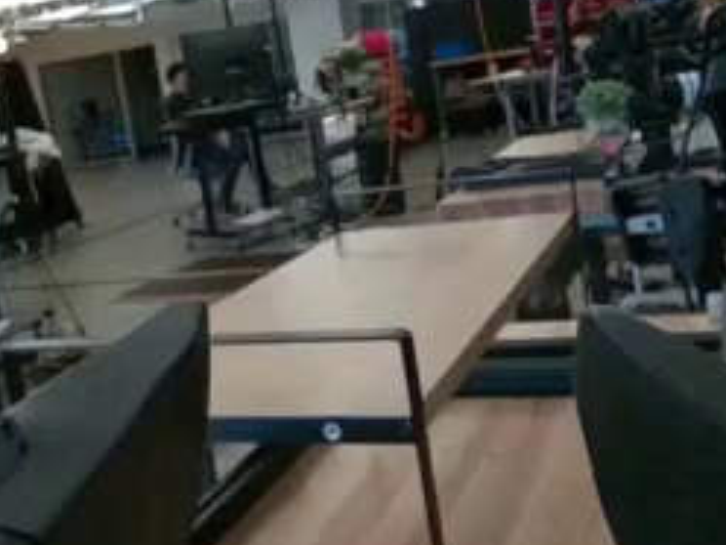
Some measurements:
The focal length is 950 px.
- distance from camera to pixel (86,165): 17.2 ft.
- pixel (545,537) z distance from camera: 1.8 ft.
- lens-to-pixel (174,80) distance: 16.8 ft.
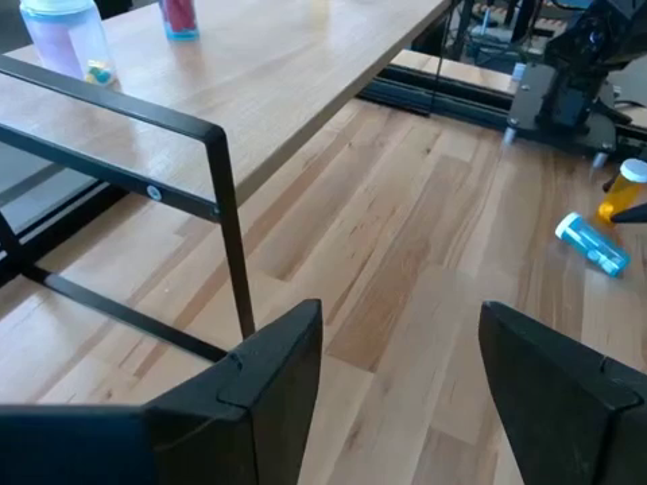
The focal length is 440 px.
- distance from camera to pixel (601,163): 1.5 ft.
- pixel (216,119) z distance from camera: 0.8 ft.
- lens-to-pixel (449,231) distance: 1.3 ft.
